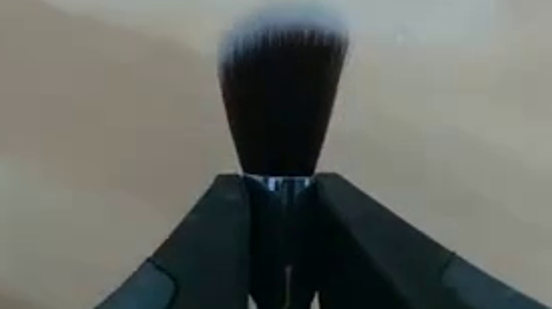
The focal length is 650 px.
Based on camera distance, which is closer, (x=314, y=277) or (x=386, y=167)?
(x=314, y=277)

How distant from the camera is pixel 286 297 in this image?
9.4 centimetres

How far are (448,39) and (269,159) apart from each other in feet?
0.34

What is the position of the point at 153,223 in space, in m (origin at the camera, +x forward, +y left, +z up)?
(0.163, 0.031, -0.017)

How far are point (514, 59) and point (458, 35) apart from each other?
0.054 feet

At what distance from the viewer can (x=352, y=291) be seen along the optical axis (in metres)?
0.09

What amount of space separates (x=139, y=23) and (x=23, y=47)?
32mm

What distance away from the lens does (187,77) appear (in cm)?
17.1

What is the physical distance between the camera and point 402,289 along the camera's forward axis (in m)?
0.07

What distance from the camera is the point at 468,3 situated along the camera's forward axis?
0.18 m

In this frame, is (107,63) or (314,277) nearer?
(314,277)

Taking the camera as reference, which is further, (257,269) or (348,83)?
(348,83)

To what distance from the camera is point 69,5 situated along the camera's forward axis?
171 millimetres

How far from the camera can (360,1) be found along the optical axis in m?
0.18

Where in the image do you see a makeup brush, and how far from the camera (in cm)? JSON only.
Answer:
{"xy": [282, 103], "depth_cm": 9.6}

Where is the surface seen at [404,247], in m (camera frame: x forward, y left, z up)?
(0.080, -0.015, -0.011)

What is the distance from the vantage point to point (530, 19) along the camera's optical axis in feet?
0.61

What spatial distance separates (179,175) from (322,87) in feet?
0.25
